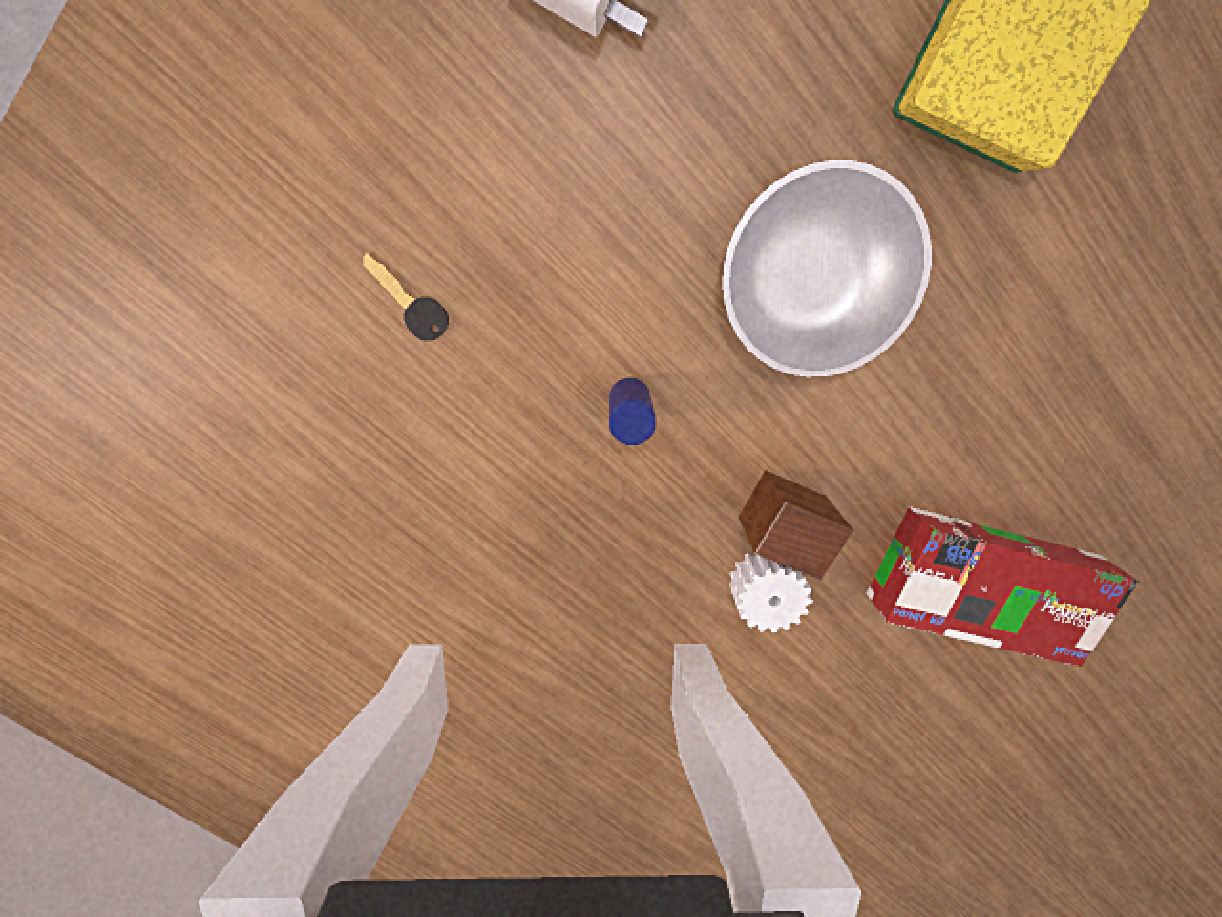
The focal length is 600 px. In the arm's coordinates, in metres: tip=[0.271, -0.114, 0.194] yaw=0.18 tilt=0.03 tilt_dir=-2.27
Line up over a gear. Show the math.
Gear: pixel (768, 593)
Going straight down, the gripper lands at: (582, 474)
Error right in the picture ≈ 0.104 m
Error up in the picture ≈ -0.060 m
Picture right, in the arm's axes = (cos(yaw), sin(yaw)) = (cos(0.18), sin(0.18)) = (0.984, 0.179)
Picture up, in the arm's axes = (-sin(yaw), cos(yaw)) = (-0.179, 0.984)
Move = error right × picture right + error up × picture up = 0.104 × (0.984, 0.179) + (-0.060) × (-0.179, 0.984) = (0.113, -0.040) m
Target = tip + move = (0.271, -0.114) + (0.113, -0.040) = (0.384, -0.154) m
Distance to move = √(0.113² + (-0.040)²) = 0.120 m
Lined up before the move (within 0.02 m)? 0.120 ≥ 0.02, so no
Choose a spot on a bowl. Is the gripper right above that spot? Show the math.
Bowl: pixel (827, 268)
Going straight down, the gripper lands at: (582, 474)
Error right in the picture ≈ 0.118 m
Error up in the picture ≈ 0.112 m
Picture right, in the arm's axes = (cos(yaw), sin(yaw)) = (cos(0.18), sin(0.18)) = (0.984, 0.179)
Picture up, in the arm's axes = (-sin(yaw), cos(yaw)) = (-0.179, 0.984)
Move = error right × picture right + error up × picture up = 0.118 × (0.984, 0.179) + 0.112 × (-0.179, 0.984) = (0.096, 0.131) m
Target = tip + move = (0.271, -0.114) + (0.096, 0.131) = (0.367, 0.017) m
Distance to move = √(0.096² + 0.131²) = 0.162 m
Lined up (within 0.02 m)? 0.162 ≥ 0.02, so no
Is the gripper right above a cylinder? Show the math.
Cylinder: pixel (631, 411)
Going straight down, the gripper lands at: (582, 474)
Error right in the picture ≈ 0.023 m
Error up in the picture ≈ 0.051 m
Picture right, in the arm's axes = (cos(yaw), sin(yaw)) = (cos(0.18), sin(0.18)) = (0.984, 0.179)
Picture up, in the arm's axes = (-sin(yaw), cos(yaw)) = (-0.179, 0.984)
Move = error right × picture right + error up × picture up = 0.023 × (0.984, 0.179) + 0.051 × (-0.179, 0.984) = (0.014, 0.054) m
Target = tip + move = (0.271, -0.114) + (0.014, 0.054) = (0.285, -0.060) m
Distance to move = √(0.014² + 0.054²) = 0.056 m
Lined up (within 0.02 m)? 0.056 ≥ 0.02, so no
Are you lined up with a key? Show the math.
Key: pixel (413, 306)
Going straight down, the gripper lands at: (582, 474)
Error right in the picture ≈ -0.083 m
Error up in the picture ≈ 0.089 m
Picture right, in the arm's axes = (cos(yaw), sin(yaw)) = (cos(0.18), sin(0.18)) = (0.984, 0.179)
Picture up, in the arm's axes = (-sin(yaw), cos(yaw)) = (-0.179, 0.984)
Move = error right × picture right + error up × picture up = -0.083 × (0.984, 0.179) + 0.089 × (-0.179, 0.984) = (-0.098, 0.073) m
Target = tip + move = (0.271, -0.114) + (-0.098, 0.073) = (0.173, -0.041) m
Distance to move = √((-0.098)² + 0.073²) = 0.122 m
Lined up (within 0.02 m)? 0.122 ≥ 0.02, so no
